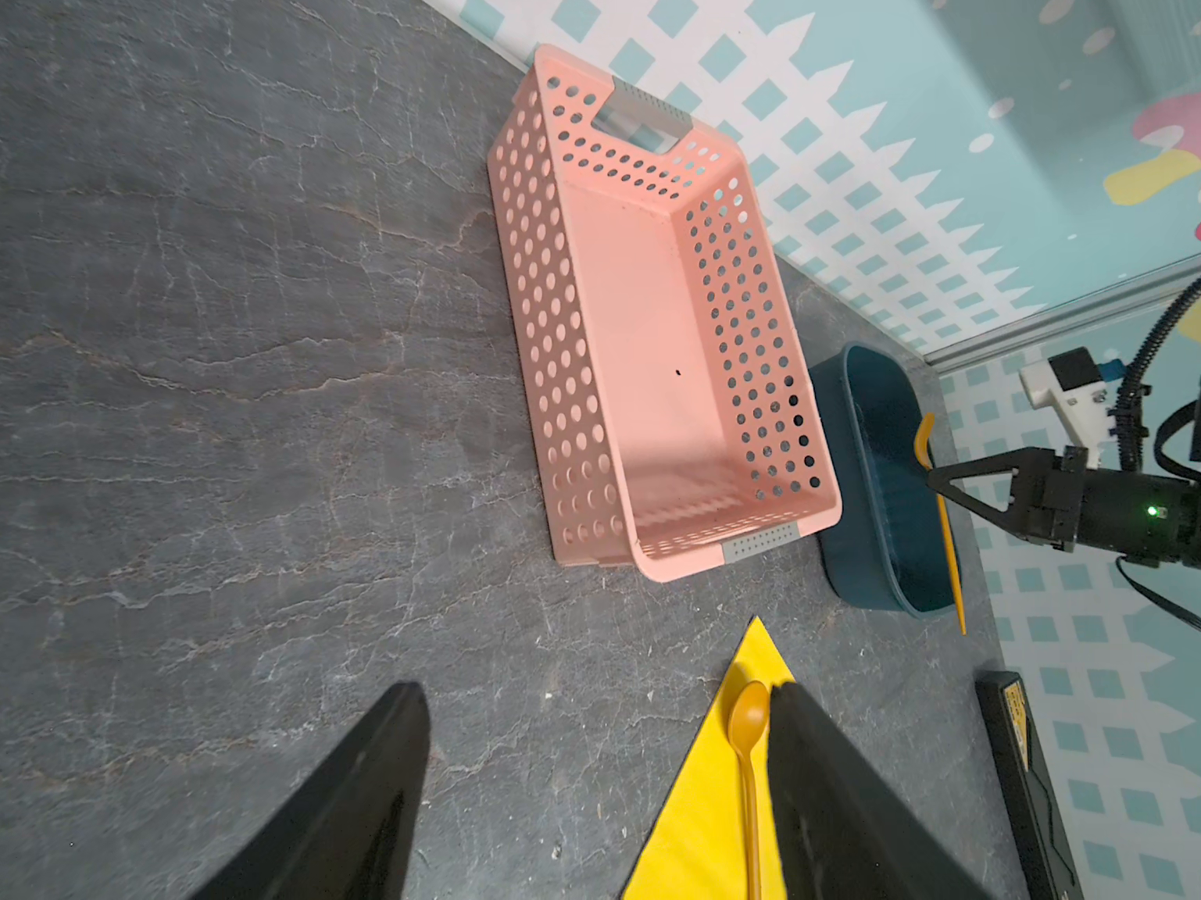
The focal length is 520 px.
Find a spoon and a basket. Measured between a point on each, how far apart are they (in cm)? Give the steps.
Spoon: at (748, 716), depth ≈ 36.0 cm
Basket: at (686, 468), depth ≈ 41.0 cm
Gap in the image plane ≈ 15.8 cm
Depth gap = 41.0 - 36.0 = 5.0 cm
Distance = sqrt(gap in the image plane^2 + depth gap^2) = sqrt(15.8^2 + 5.0^2) = 16.6 cm
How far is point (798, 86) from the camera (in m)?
0.48
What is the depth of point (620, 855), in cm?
29.2
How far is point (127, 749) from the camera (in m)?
0.19
